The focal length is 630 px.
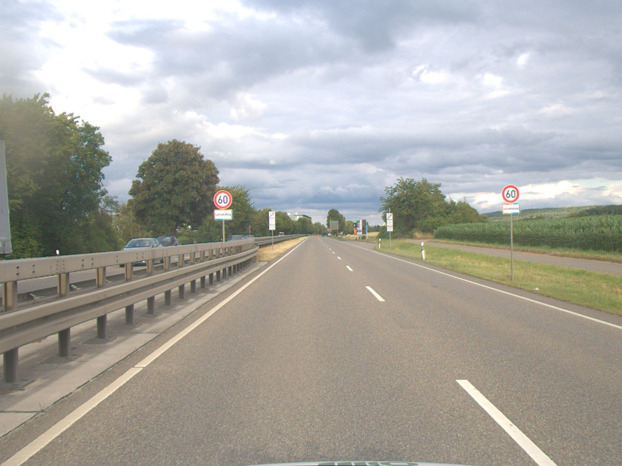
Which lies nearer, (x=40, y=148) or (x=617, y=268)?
(x=617, y=268)

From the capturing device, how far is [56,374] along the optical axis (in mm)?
6803

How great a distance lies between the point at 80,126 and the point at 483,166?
3627 centimetres

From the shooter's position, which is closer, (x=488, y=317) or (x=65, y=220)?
(x=488, y=317)

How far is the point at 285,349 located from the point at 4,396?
11.2 feet

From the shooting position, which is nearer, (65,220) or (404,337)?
(404,337)

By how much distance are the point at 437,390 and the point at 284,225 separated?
5424 cm

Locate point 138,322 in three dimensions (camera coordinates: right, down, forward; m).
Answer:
(-2.84, 1.42, 10.53)

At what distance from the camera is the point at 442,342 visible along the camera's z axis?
8770mm

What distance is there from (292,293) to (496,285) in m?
6.39

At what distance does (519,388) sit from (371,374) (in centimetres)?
155

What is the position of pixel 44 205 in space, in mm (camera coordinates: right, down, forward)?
(-17616, -1725, 42225)

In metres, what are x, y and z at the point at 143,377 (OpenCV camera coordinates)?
(-1.76, 1.45, 6.68)

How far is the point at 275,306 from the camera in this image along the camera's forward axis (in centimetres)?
1301

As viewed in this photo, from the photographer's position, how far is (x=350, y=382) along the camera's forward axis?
21.0ft

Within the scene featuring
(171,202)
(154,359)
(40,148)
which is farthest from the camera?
(171,202)

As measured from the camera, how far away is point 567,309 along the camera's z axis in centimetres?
1247

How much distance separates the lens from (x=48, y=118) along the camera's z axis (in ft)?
129

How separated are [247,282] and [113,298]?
1083cm

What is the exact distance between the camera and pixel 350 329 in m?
9.94

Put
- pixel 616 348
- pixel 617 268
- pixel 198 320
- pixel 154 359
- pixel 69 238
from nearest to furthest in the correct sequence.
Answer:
1. pixel 154 359
2. pixel 616 348
3. pixel 198 320
4. pixel 617 268
5. pixel 69 238

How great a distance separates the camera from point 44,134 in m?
39.5

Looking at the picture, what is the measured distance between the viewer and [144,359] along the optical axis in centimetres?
754
